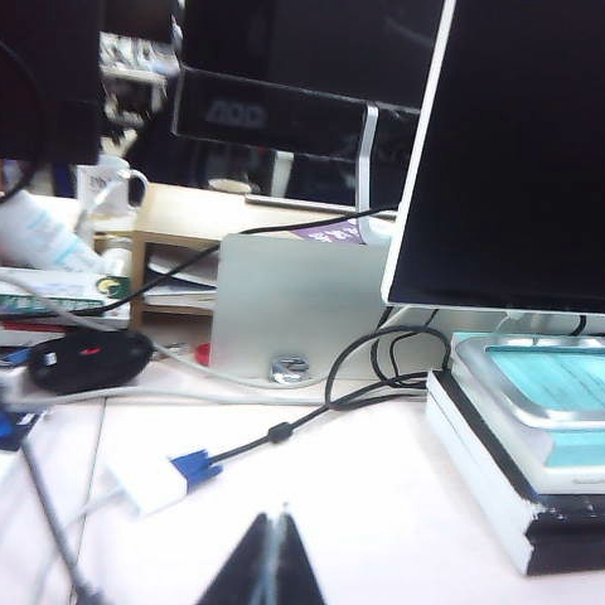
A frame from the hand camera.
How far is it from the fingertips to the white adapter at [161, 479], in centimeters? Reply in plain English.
Straight-line range from the fingertips to the white adapter at [161, 479]: 38.8cm.
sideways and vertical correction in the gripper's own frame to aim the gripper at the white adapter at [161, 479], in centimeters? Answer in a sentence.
Aligning the claw with the white adapter at [161, 479] in gripper coordinates takes 12.5cm to the left and 25.9cm down.
